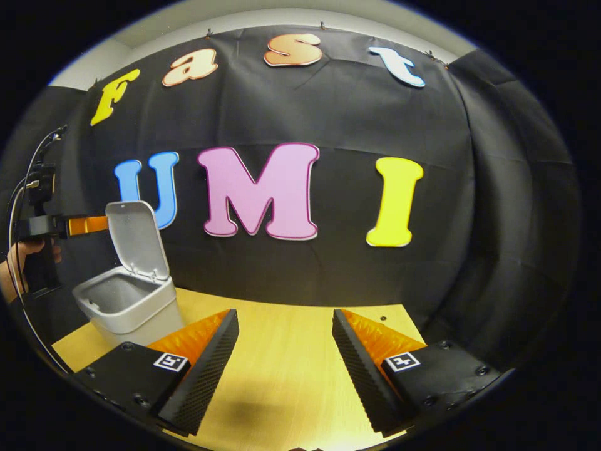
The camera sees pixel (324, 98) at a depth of 48 cm.
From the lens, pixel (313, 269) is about 64 cm away.
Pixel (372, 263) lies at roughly 63 cm from the camera.
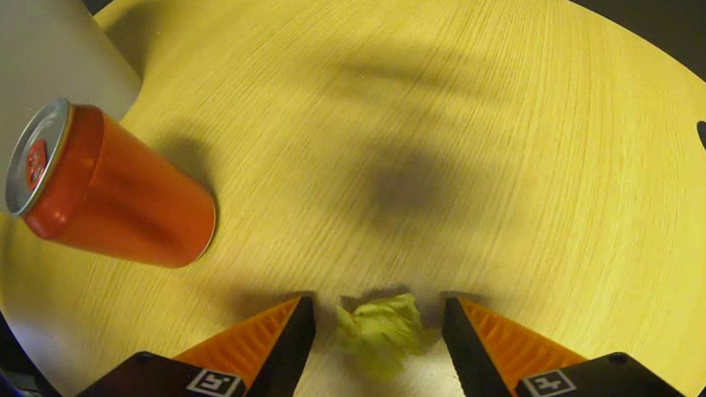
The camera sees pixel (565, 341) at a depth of 13 cm.
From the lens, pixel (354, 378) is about 14 cm away.
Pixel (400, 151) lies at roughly 18 cm from the camera.
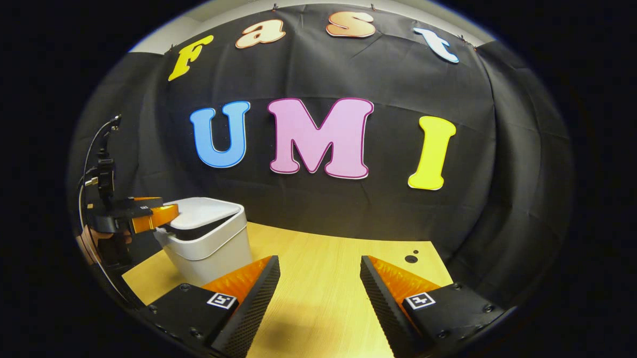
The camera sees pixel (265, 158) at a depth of 62 cm.
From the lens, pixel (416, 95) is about 46 cm away.
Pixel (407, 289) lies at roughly 7 cm from the camera.
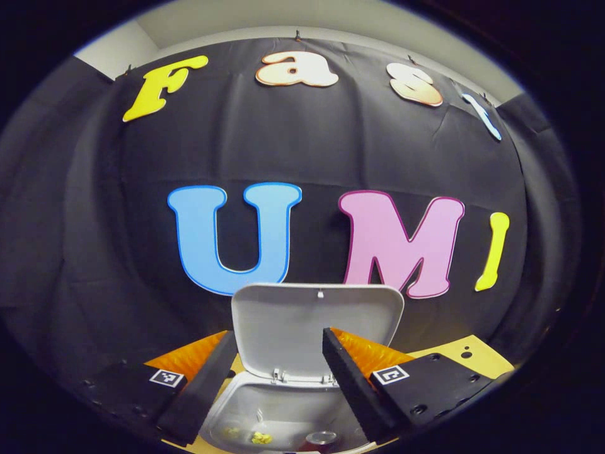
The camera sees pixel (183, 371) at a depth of 6 cm.
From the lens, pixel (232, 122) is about 42 cm away.
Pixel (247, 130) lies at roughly 42 cm from the camera.
